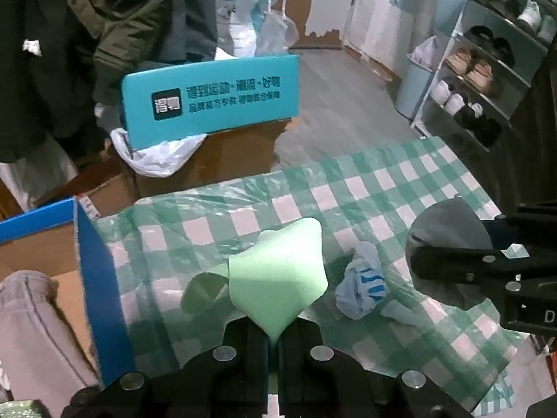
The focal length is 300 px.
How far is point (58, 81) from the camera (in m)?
0.39
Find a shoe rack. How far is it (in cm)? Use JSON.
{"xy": [498, 51], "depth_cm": 74.6}
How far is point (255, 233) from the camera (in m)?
0.36
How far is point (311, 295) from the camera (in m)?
0.10
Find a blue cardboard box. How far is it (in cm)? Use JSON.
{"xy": [96, 274], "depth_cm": 22.0}
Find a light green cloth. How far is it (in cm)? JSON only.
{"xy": [280, 274], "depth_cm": 10.5}
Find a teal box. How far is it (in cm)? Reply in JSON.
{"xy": [212, 104], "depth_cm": 50.3}
